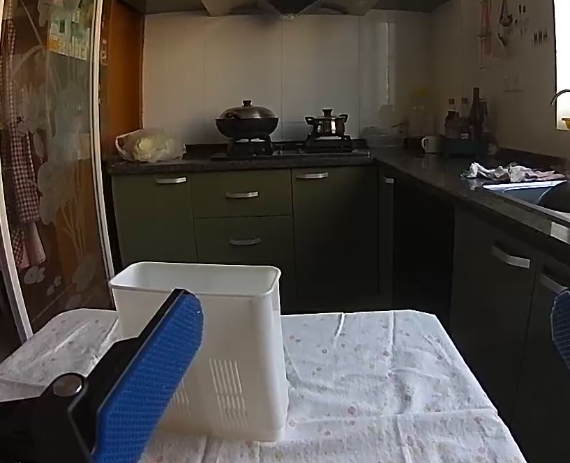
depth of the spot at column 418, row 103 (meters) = 2.34
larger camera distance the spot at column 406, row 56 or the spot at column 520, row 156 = spot at column 406, row 56
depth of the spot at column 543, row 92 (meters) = 1.38
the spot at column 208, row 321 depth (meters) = 0.33
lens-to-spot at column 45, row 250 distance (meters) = 1.37
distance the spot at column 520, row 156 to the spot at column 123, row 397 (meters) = 1.80
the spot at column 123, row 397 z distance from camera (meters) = 0.08
